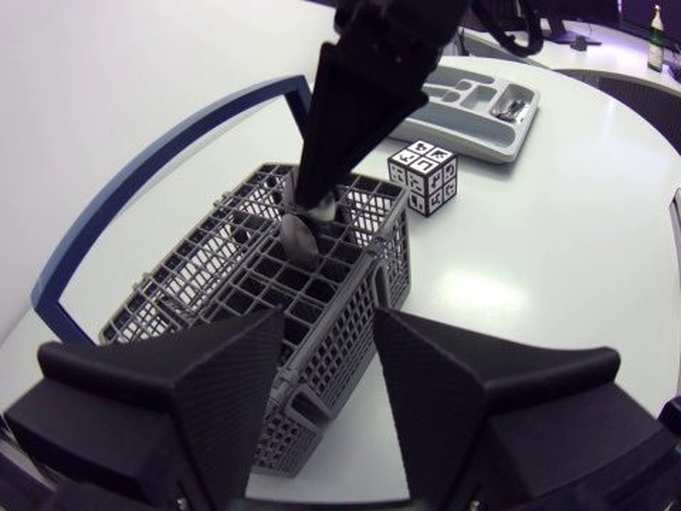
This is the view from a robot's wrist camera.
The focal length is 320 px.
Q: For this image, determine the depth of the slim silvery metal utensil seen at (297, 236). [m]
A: 0.182 meters.
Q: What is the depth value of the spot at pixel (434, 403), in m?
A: 0.062 meters.
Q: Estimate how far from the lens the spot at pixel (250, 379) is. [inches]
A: 3.0 inches.
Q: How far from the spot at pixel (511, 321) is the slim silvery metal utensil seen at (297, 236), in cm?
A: 21.0 centimeters.
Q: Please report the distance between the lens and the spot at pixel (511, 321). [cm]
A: 26.1 centimeters.
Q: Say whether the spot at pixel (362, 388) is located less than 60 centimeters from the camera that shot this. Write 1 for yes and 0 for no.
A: 1
